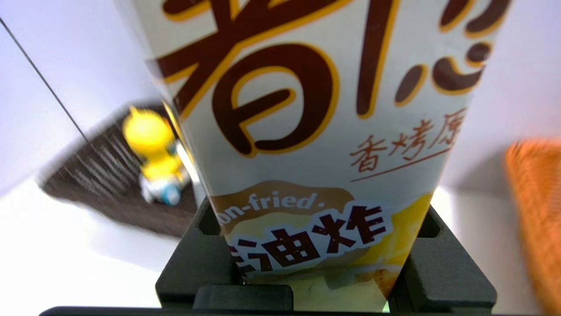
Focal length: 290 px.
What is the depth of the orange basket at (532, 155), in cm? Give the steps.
Actual span ~ 14.2 cm
Edge pixels: (533, 140), (533, 285)
Span in pixels = 285 - 140 = 145 px
Depth = focal length * actual span / span in pixels = 290 * 14.2 / 145 = 28.4 cm
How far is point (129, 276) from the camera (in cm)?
34.6
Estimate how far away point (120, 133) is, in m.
0.434
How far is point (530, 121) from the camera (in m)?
0.281
